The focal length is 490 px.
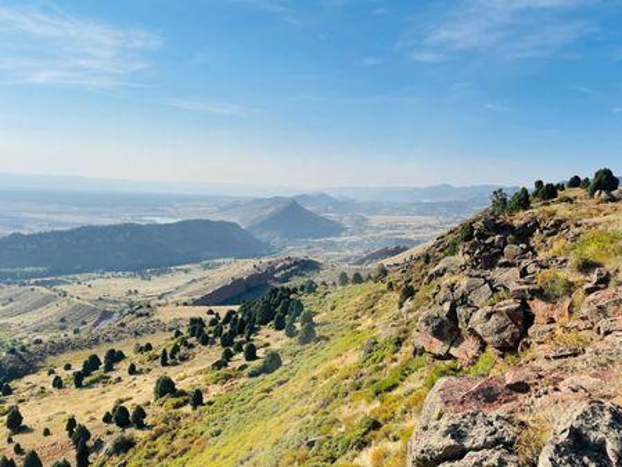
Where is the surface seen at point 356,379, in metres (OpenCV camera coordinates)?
(2.93, 9.34, 31.40)

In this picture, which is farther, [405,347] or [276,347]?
[276,347]

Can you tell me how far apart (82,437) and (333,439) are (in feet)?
136

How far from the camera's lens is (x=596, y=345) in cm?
1715

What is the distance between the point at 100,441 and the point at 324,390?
32497 mm

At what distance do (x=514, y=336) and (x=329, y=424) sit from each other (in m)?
10.7

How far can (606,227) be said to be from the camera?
3085cm

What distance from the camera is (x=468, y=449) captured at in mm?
11454

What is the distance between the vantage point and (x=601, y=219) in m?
34.5

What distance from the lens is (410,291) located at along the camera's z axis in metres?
49.2

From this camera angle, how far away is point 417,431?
1353 centimetres

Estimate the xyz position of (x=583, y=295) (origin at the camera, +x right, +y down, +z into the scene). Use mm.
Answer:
(11945, 2734, 21562)

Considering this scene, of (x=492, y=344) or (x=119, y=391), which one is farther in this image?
(x=119, y=391)

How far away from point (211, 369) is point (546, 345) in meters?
56.8

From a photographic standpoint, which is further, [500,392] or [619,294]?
[619,294]

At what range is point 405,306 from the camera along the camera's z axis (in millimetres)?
41982

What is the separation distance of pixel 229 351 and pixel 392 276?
2781 centimetres

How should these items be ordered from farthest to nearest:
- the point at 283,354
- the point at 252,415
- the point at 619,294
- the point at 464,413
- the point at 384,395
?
the point at 283,354 → the point at 252,415 → the point at 384,395 → the point at 619,294 → the point at 464,413

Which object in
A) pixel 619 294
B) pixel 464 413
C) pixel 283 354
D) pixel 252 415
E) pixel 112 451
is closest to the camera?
pixel 464 413

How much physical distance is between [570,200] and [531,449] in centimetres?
4429

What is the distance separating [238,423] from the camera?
41202 mm

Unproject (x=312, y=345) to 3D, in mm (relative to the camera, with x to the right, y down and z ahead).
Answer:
(160, 14058, 61192)

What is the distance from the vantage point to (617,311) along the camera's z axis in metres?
19.2
